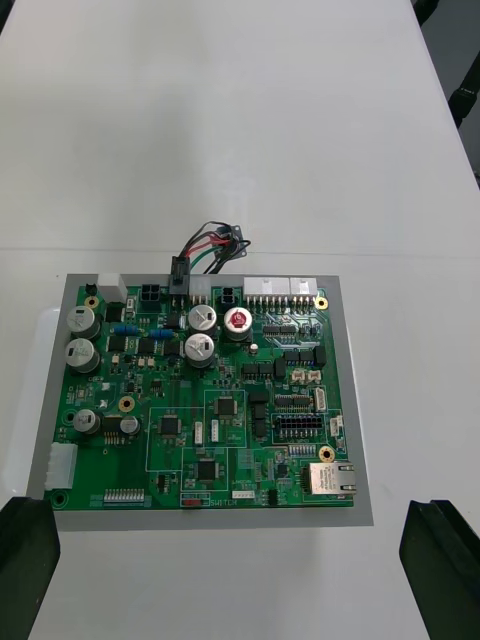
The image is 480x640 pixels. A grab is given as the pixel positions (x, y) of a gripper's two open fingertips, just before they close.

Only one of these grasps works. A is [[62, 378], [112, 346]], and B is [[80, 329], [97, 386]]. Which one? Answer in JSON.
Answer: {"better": "A", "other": "blocked"}

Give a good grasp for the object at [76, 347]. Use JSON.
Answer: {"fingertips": [[61, 353], [109, 362]]}

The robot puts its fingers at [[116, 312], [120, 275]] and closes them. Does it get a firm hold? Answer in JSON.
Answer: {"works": true}

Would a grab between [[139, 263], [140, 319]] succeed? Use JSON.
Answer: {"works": false, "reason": "slips"}

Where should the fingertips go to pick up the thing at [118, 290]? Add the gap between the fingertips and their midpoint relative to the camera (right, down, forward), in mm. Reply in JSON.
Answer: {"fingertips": [[115, 266], [118, 322]], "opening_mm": 43, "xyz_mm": [-79, -18, 265]}

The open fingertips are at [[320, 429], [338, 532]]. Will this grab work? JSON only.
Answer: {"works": true}

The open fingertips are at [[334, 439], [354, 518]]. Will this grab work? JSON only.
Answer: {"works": true}

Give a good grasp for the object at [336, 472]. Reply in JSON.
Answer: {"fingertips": [[324, 444], [331, 516]]}

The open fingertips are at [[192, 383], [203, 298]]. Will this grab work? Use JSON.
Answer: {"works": true}

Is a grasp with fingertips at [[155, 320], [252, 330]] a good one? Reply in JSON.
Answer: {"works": false, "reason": "blocked"}

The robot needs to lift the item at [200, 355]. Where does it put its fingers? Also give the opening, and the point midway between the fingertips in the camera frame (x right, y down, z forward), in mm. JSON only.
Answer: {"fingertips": [[202, 383], [203, 299]], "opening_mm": 58, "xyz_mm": [-20, 12, 255]}

